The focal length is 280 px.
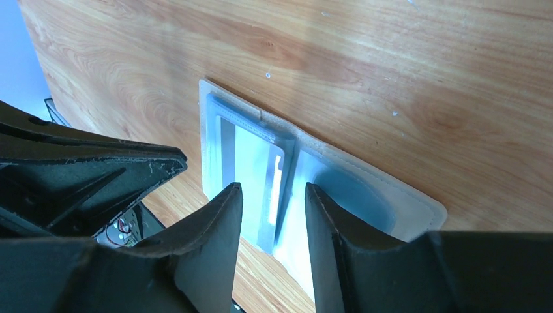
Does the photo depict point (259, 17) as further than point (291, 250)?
No

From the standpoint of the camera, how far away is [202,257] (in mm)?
68

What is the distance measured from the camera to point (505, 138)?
9.0cm

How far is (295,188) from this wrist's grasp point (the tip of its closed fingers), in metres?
0.024

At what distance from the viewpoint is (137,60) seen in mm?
245

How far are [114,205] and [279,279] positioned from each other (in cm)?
13.2

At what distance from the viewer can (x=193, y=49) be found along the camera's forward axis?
18.6 cm

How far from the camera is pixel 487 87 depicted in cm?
8.9

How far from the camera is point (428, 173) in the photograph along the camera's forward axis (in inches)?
4.38

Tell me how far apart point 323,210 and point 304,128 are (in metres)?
0.057

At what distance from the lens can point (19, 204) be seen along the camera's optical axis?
0.465 ft

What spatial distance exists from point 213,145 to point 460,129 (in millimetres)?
152

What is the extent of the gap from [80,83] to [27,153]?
0.311 m

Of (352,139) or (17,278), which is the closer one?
(17,278)

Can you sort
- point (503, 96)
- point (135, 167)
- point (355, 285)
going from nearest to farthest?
point (355, 285) < point (503, 96) < point (135, 167)

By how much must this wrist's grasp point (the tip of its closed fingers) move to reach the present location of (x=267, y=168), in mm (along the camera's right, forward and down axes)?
(2, 19, -10)

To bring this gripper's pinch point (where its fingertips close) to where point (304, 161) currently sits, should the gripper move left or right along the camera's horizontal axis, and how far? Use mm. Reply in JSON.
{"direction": "right", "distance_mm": 23}

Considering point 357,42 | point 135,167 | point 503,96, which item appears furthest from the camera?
point 135,167

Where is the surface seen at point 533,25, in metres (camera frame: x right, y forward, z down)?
(0.072, 0.077, -0.036)

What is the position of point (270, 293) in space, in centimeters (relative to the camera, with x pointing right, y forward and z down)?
(-0.2, 23.8, 11.8)

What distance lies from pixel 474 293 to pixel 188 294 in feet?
0.175

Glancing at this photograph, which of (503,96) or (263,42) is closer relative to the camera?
(503,96)

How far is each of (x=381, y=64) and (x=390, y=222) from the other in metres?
0.072

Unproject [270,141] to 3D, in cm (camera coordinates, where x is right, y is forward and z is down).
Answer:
(-0.2, 15.8, -0.8)

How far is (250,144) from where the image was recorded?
173 millimetres

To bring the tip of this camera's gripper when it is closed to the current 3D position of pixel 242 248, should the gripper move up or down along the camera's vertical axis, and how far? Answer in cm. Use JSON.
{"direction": "down", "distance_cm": 6.3}

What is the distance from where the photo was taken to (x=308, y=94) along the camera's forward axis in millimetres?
137
